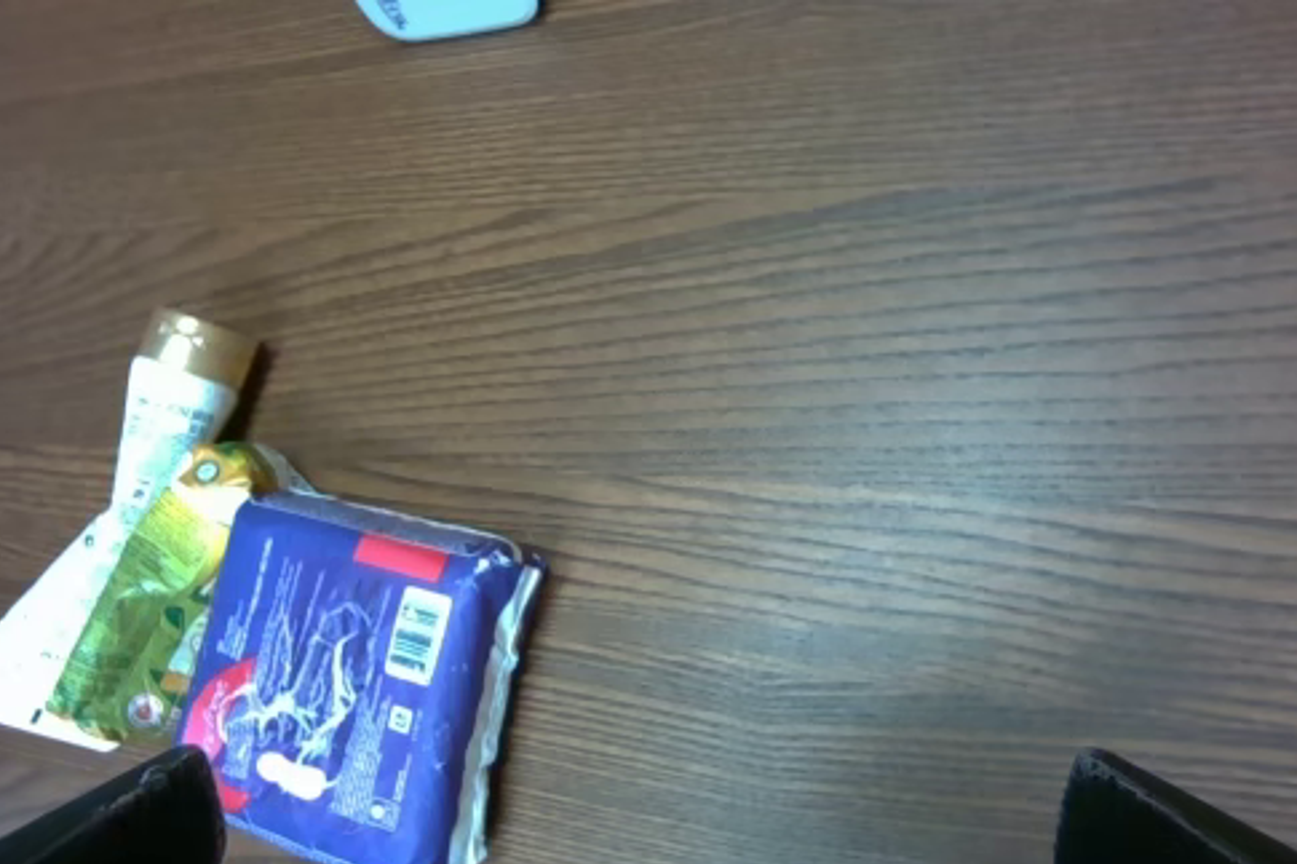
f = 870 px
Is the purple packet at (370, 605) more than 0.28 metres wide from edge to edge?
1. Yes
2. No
2
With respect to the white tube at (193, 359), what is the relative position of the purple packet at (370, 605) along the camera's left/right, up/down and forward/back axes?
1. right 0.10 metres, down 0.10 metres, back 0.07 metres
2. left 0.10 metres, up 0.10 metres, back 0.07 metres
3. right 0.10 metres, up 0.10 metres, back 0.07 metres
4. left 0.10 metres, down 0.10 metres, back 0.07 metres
1
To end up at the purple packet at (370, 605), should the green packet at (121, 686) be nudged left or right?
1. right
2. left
1
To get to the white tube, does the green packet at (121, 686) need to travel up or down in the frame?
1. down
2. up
2
